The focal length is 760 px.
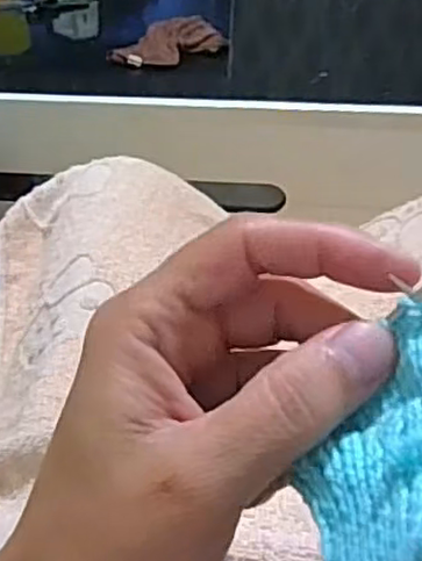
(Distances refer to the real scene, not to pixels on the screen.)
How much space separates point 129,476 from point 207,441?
2.0cm

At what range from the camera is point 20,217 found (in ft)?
2.163

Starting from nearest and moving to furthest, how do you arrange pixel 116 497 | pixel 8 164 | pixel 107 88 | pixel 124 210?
pixel 116 497 < pixel 124 210 < pixel 8 164 < pixel 107 88

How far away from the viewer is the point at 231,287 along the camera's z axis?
195mm

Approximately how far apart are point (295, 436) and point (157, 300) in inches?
1.90

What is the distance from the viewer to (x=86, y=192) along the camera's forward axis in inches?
25.52

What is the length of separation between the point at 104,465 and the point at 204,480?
0.025 m

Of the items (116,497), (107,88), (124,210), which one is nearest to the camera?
(116,497)

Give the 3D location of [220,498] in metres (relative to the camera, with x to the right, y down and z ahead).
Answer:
(0.002, 0.049, 0.171)

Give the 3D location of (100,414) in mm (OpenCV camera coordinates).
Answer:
(-27, 33, 184)

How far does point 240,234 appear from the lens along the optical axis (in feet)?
0.632

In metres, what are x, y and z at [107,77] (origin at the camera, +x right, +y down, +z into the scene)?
(-0.394, -0.775, 2.855)

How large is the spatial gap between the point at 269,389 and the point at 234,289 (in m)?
0.030

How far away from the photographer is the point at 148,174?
65.4cm

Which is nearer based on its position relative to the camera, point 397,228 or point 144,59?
point 397,228

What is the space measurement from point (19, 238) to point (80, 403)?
1.595ft

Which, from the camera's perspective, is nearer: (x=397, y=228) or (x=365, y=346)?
(x=365, y=346)

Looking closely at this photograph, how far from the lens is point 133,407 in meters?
0.184

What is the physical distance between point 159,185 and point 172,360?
46.9cm

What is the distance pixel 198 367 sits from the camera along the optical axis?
203 mm

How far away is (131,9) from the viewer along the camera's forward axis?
2.797 m

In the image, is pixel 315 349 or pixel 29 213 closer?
pixel 315 349

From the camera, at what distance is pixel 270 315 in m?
0.210
